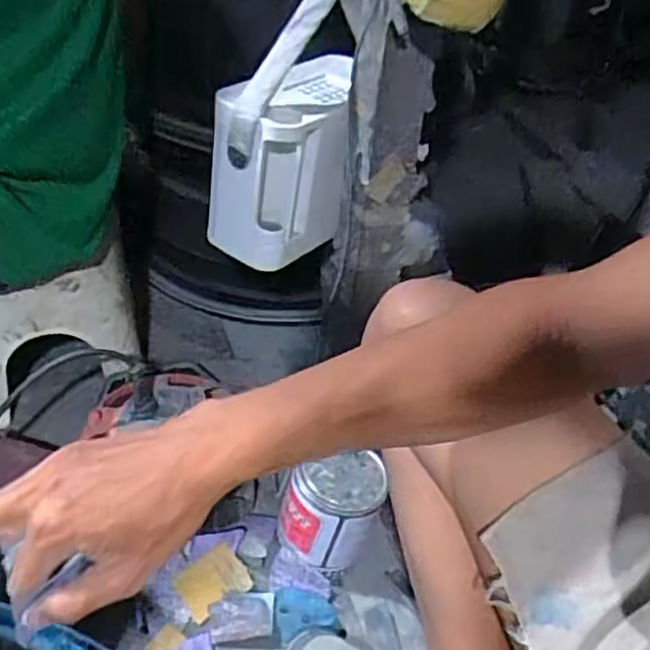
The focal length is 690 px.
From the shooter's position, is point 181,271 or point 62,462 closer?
point 62,462

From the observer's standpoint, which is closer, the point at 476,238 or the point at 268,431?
the point at 268,431

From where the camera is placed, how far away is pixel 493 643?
0.54 meters

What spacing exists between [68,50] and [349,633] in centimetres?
70.1

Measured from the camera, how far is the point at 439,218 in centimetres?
126.6

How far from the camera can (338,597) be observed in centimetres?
76.4

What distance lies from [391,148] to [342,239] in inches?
4.54

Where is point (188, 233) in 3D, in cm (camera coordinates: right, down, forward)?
(-20.8, -13.7, 103.4)

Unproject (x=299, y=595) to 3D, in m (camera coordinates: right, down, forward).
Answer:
(-0.028, 0.293, 0.732)

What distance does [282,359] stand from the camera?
3.373 ft

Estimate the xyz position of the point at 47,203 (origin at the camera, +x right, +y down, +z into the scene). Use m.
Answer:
(-0.279, -0.122, 0.677)

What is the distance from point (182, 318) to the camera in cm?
105.2

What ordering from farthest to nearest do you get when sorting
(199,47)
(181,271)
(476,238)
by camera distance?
(476,238)
(181,271)
(199,47)

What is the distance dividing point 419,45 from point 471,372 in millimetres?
319

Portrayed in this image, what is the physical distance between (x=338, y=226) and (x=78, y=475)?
0.43 metres

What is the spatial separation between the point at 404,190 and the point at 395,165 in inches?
1.21

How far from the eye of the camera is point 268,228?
0.68m

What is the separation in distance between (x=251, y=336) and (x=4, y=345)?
1.215 ft

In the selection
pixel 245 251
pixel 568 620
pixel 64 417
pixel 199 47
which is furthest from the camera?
pixel 64 417

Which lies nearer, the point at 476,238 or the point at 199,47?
the point at 199,47

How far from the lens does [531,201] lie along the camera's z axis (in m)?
1.27

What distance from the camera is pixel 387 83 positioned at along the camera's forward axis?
1.972 ft

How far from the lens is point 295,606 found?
2.377 ft
